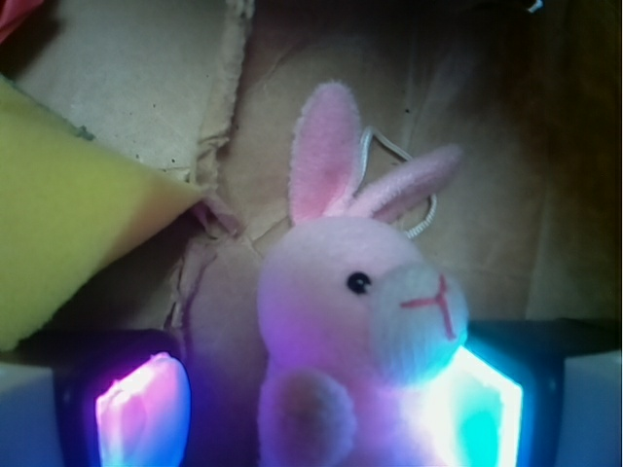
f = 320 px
[INFO] the spot at pixel [241, 74] observed depth: 7.0cm.
[INFO] the spot at pixel [73, 57] distance from viewpoint: 6.5cm.
[INFO] viewer distance to the spot at pixel [480, 90]: 7.6cm.
[INFO] depth to the spot at pixel [274, 44]: 7.3cm.
[INFO] depth at the spot at pixel [469, 144]: 7.7cm.
[INFO] lens-to-spot at pixel [285, 123] distance: 7.2cm.
[INFO] camera depth of the spot at pixel [160, 33]: 7.0cm.
